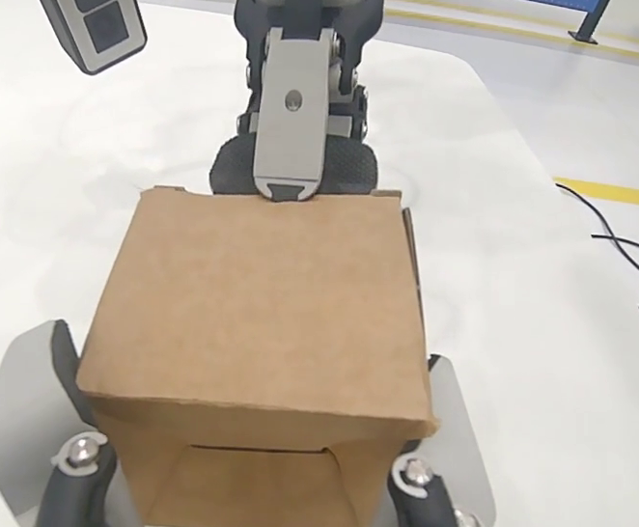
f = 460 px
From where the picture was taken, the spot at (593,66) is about 2.772 m away.
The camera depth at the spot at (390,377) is 0.099 m.
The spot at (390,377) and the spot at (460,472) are 0.023 m apart.
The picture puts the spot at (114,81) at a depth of 0.379 m.
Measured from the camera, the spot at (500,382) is 0.228 m away.
